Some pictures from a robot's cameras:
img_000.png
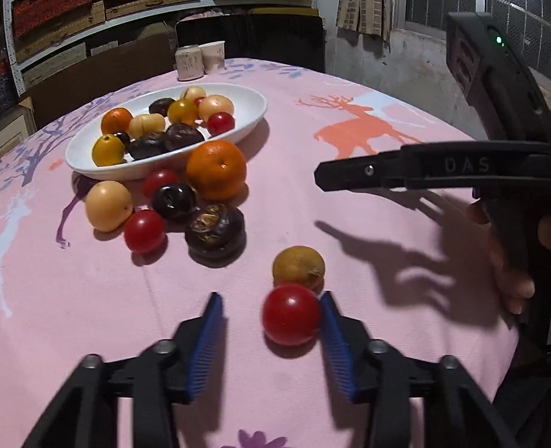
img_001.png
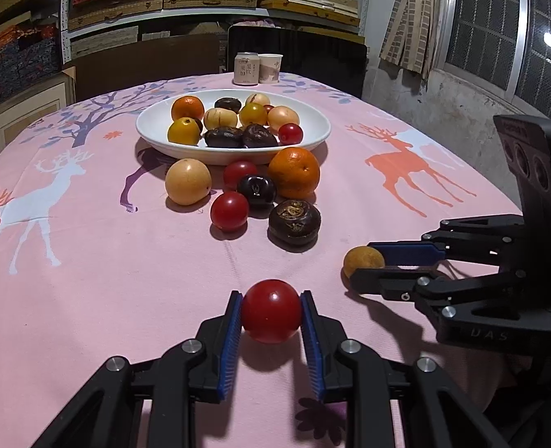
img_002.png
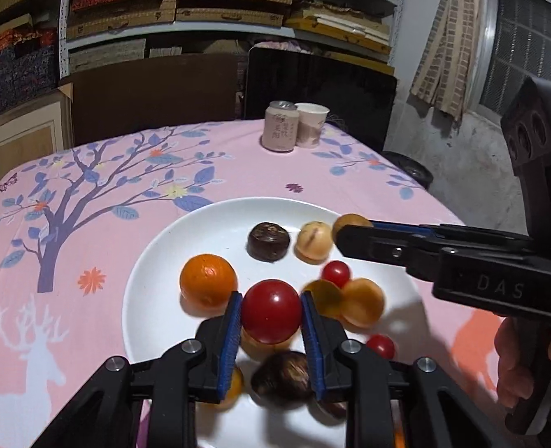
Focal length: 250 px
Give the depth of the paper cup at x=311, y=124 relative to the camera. 47.3 cm.
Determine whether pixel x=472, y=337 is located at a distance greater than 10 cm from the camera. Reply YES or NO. YES.
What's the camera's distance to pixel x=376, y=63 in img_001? 149.4 cm.
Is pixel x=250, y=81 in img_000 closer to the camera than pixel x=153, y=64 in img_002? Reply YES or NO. YES.
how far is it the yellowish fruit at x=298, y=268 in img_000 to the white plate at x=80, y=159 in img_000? 27.5 cm.
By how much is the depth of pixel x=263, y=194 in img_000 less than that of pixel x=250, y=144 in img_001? 4.6 cm.
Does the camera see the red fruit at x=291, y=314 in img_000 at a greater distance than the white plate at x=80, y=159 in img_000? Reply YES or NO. NO.
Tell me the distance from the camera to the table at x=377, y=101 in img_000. 37.5 cm.
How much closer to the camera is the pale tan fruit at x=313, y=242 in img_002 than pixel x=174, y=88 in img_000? 10.6 cm.
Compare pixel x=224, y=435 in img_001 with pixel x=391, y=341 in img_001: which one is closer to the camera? Pixel x=224, y=435 in img_001.
